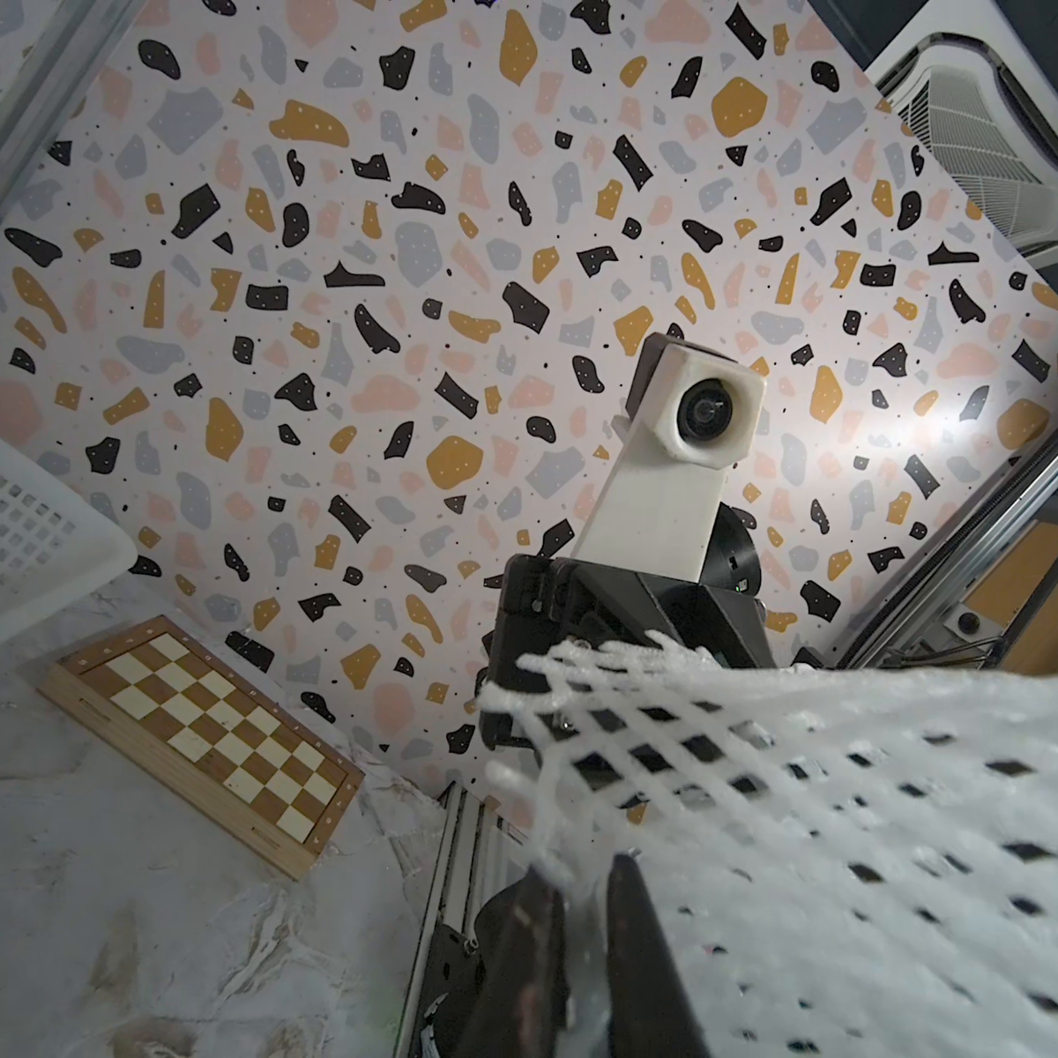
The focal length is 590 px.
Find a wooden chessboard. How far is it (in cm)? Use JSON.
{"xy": [145, 685], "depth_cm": 47.9}
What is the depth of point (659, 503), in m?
0.215
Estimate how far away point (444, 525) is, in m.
0.701
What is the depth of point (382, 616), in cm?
70.8
